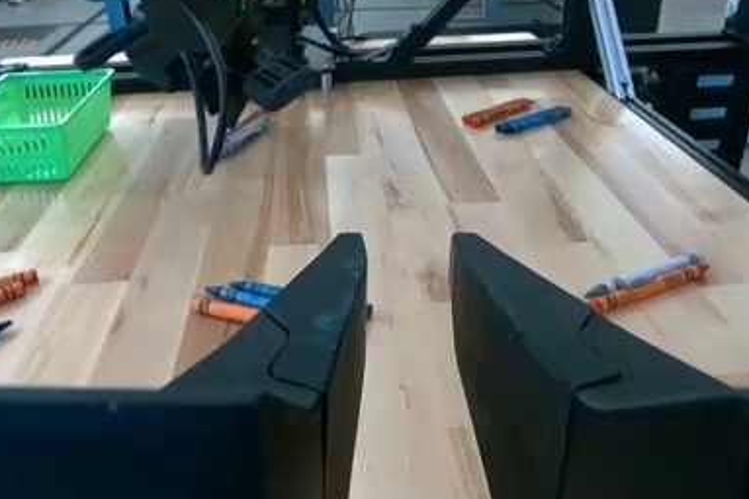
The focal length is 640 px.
**Question:** Would lifting the orange paper-wrapped wax crayon @ (689, 274) straight up in the picture leave it on the right side of the image?
**Answer:** Yes.

**Question:** After mirroring the image left-to-right, on which side of the gripper, left or right, would the orange paper-wrapped wax crayon @ (689, 274) sit?
**Answer:** Left.

